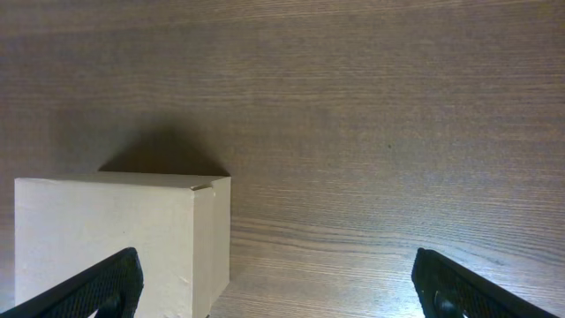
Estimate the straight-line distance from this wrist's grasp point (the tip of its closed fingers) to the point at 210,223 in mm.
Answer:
210

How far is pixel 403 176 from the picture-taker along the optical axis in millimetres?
318

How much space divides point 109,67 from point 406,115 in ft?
1.25

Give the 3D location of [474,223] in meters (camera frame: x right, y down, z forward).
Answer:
(0.211, 0.071, 0.307)

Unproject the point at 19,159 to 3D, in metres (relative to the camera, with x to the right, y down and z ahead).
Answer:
(-0.372, 0.002, 0.406)

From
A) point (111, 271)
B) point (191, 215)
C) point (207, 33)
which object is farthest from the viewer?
point (207, 33)

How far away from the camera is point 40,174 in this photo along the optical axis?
40.1 centimetres

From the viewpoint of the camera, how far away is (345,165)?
329 millimetres

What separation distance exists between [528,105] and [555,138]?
0.139 feet

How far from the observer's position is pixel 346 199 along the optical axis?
0.33 meters

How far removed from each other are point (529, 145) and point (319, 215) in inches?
9.17

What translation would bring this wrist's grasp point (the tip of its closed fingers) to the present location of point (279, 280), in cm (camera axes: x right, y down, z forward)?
(0.0, 11.3, 25.1)

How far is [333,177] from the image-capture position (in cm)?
33.2

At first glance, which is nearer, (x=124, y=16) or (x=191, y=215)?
(x=191, y=215)

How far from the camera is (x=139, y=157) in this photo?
37.4cm

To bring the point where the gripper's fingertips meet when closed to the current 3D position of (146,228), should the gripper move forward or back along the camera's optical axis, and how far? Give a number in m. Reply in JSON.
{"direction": "forward", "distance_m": 0.165}

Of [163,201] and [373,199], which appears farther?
[373,199]

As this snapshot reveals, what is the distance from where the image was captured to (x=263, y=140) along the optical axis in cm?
34.5

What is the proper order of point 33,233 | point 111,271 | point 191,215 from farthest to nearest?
point 33,233 → point 191,215 → point 111,271

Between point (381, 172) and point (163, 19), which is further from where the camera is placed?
point (163, 19)

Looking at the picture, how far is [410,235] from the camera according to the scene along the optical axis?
31.9 cm

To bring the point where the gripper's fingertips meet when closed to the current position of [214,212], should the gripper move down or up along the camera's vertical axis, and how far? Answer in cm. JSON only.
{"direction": "down", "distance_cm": 2.2}

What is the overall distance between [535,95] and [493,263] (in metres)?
0.18

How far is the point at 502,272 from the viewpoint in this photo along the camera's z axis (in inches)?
11.96

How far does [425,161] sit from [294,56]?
190 mm

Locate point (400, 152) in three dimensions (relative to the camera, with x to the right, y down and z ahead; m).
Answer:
(0.134, -0.006, 0.319)

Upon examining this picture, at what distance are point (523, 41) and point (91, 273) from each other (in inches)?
15.91
